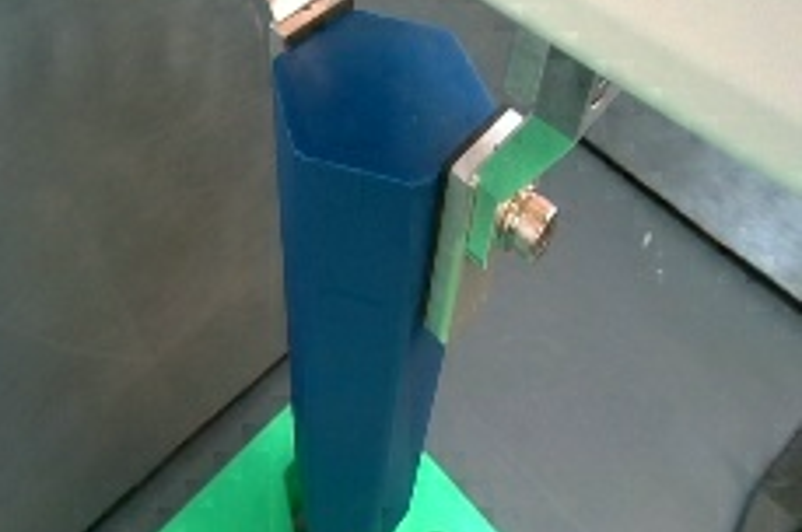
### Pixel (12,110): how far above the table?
Its height is 13.0cm.

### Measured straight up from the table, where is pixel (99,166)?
Its height is 10.5cm.

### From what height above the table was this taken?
The camera is at 29.2cm.

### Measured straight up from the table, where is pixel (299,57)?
It's 22.0cm up.

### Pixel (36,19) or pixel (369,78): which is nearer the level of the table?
Pixel (36,19) is lower.

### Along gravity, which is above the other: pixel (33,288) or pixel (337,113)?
Pixel (337,113) is higher.

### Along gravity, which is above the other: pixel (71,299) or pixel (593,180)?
Pixel (71,299) is higher.

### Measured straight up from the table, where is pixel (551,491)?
It's 0.0cm up.

